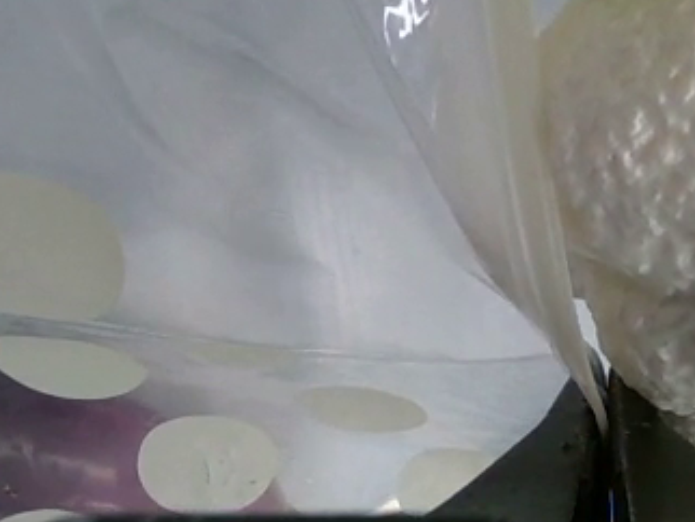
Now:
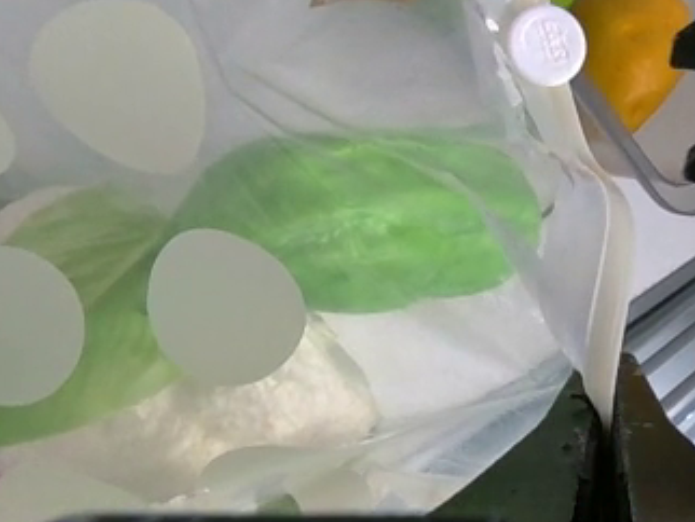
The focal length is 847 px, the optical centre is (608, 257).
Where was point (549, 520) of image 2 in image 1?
on the gripper
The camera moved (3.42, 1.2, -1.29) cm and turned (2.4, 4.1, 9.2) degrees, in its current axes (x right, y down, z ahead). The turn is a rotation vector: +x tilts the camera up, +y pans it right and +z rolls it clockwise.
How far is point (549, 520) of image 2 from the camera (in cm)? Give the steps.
Match in image 1: it moves with the camera, so can't triangulate
Depth ≈ 7.9 cm
